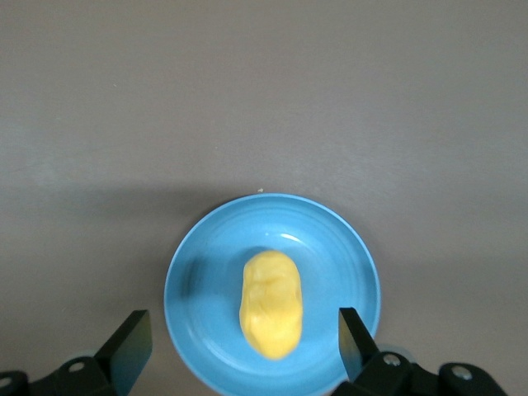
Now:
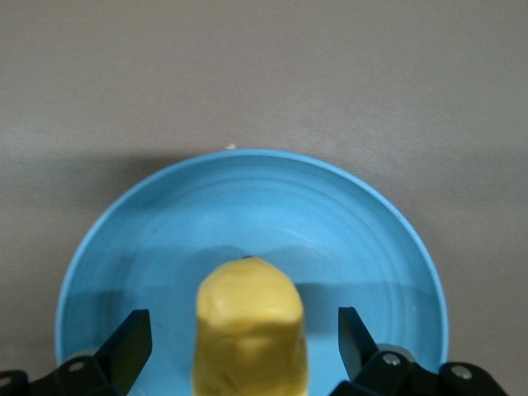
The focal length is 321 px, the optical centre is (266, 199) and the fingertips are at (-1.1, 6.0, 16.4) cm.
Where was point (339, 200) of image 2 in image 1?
[321, 221]
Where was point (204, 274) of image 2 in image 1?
[246, 260]
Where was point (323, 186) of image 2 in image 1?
[312, 213]
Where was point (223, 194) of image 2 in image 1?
[256, 216]
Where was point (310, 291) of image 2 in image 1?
[303, 269]
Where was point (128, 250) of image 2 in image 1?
[202, 247]
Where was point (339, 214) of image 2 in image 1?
[321, 228]
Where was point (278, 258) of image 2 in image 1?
[286, 252]
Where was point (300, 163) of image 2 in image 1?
[299, 201]
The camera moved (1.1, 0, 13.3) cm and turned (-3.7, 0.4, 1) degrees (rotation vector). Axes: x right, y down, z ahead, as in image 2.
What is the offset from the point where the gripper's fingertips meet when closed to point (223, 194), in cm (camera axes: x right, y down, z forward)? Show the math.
Match in image 1: (256, 216)
Lens distortion: small
Without the rotation = (256, 216) rotated by (3.7, -0.4, -1) degrees = (254, 195)
Disparity in x = 254 - 223 = 31 px
Pixels from centre = 254 - 266 = -12 px
Depth = (focal length * move right - pixels from centre * move ahead) / disparity = (321 * 1.1 - (-12) * 13.3) / 31 = (353.1 - (-159.6)) / 31 = 512.7 / 31 = 16.5 cm
Right of the camera = (x - centre x) * depth / focal length = (223 - 266) * 16.5 / 321 = -2.2 cm
Down from the camera = (y - centre y) * depth / focal length = (194 - 199) * 16.5 / 321 = -0.3 cm
From the fingertips = (right, down, depth) - fingertips = (-2.2, -0.3, 16.5) - (-1.1, 6.0, 16.4) = (-1.1, -6.3, 0.1) cm
Between the fingers? no
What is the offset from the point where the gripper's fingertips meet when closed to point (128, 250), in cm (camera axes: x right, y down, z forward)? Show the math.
Match in image 1: (202, 247)
Lens distortion: small
Without the rotation = (202, 247) rotated by (3.7, -0.4, -1) degrees = (201, 227)
Disparity in x = 201 - 128 = 73 px
Pixels from centre = 201 - 266 = -65 px
Depth = (focal length * move right - pixels from centre * move ahead) / disparity = (321 * 1.1 - (-65) * 13.3) / 73 = (353.1 - (-864.5)) / 73 = 1217.6 / 73 = 16.7 cm
Right of the camera = (x - centre x) * depth / focal length = (128 - 266) * 16.7 / 321 = -7.2 cm
Down from the camera = (y - centre y) * depth / focal length = (250 - 199) * 16.7 / 321 = 2.7 cm
From the fingertips = (right, down, depth) - fingertips = (-7.2, 2.7, 16.7) - (-1.1, 6.0, 16.4) = (-6.1, -3.3, 0.3) cm
Between the fingers? no
